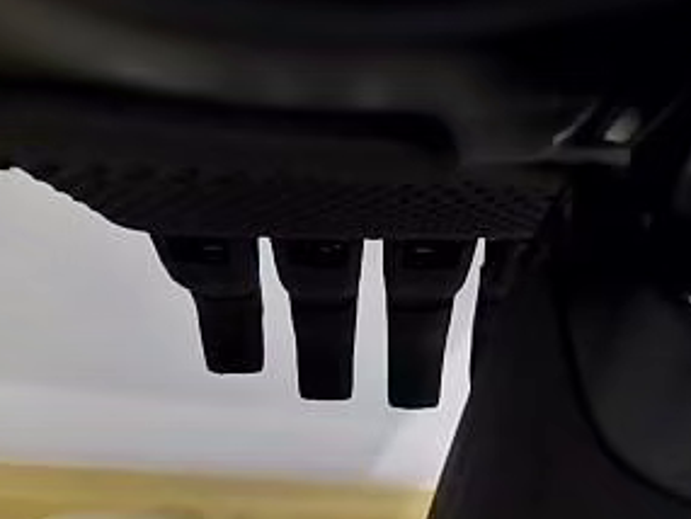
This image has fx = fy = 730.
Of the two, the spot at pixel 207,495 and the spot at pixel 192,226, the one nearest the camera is the spot at pixel 192,226.
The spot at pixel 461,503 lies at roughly sixty-nine millimetres from the camera.
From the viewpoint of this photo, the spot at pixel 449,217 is seventy-five millimetres away.
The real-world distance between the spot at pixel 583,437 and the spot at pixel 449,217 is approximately twenty-six millimetres.
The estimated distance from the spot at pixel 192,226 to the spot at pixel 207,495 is two hundred ten millimetres.
